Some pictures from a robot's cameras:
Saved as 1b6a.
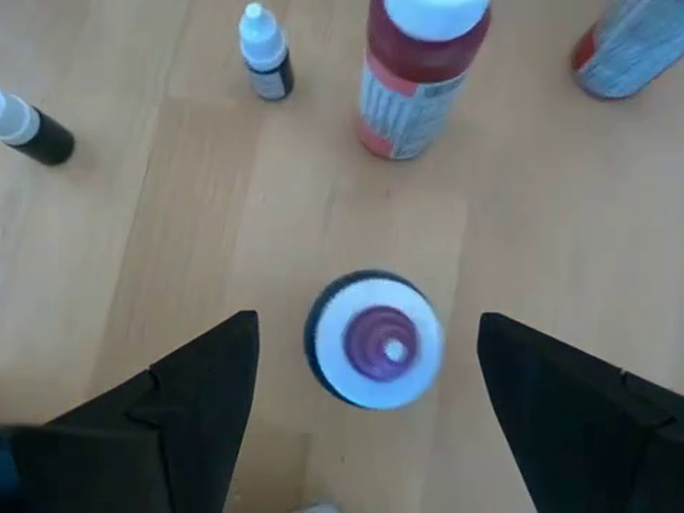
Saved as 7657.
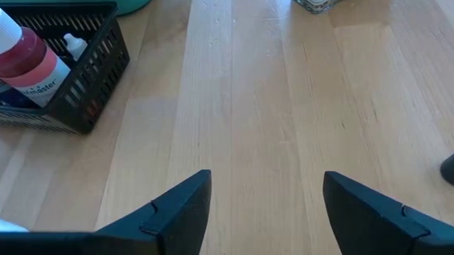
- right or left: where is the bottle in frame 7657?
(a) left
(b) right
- (a) left
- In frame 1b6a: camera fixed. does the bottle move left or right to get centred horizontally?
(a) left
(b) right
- (b) right
